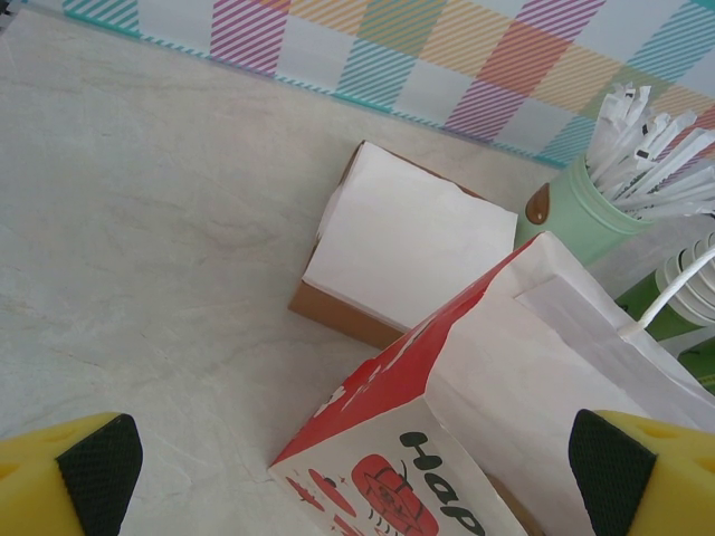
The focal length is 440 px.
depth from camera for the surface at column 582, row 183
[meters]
Roughly 0.440 m.
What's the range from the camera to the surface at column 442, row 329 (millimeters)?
176 mm or so.
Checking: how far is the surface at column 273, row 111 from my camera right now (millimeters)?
I'd say 556 mm.
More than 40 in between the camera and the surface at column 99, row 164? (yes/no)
no
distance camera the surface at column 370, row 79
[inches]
23.9 in from the camera.
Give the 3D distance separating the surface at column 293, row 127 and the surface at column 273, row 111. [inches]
It's about 1.4 in.
